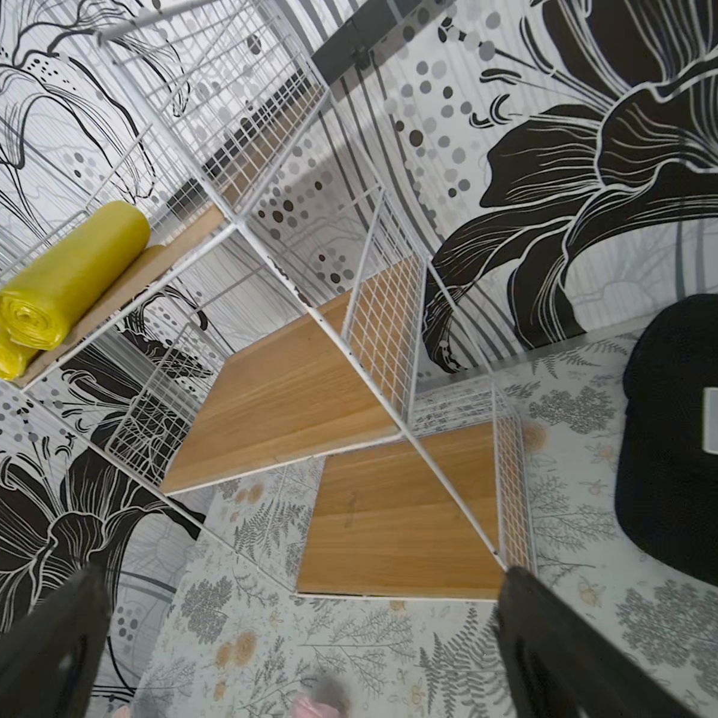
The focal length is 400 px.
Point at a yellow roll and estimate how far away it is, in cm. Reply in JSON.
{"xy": [42, 303], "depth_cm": 26.5}
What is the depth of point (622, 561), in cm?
34.1
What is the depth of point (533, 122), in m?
0.400
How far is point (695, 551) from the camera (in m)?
0.302
